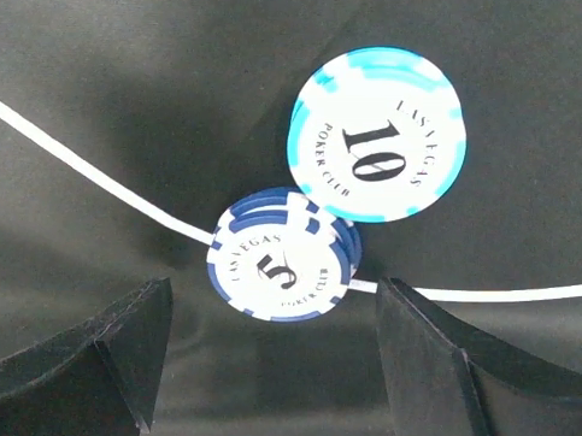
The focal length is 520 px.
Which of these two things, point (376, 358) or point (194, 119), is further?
point (376, 358)

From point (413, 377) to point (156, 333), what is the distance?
6.6 cm

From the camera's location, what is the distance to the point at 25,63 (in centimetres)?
12.4

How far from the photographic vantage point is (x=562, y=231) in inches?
5.55

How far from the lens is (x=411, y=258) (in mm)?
151

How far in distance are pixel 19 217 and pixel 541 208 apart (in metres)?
0.15

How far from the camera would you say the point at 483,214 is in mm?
140

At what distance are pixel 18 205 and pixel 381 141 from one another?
107mm

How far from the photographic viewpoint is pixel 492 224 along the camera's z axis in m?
0.14

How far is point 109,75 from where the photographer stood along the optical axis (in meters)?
0.12

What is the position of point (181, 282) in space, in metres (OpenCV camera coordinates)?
(-0.035, 0.020, 0.164)

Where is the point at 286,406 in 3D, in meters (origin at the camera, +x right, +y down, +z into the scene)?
(-0.002, 0.065, 0.179)

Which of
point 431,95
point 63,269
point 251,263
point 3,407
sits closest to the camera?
point 3,407

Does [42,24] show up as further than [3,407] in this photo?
Yes

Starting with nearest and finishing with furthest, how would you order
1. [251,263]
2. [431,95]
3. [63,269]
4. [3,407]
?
[3,407], [431,95], [251,263], [63,269]

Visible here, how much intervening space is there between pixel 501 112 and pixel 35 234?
0.444 feet

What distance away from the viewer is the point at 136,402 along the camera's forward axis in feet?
0.37

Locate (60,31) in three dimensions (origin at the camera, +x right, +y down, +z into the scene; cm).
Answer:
(-5.3, -4.3, 11.9)

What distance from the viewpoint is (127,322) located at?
109mm

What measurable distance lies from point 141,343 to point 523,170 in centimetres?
10.1

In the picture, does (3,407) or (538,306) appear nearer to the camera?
(3,407)

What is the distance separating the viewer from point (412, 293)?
4.92 inches

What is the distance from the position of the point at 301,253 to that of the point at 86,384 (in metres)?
0.07
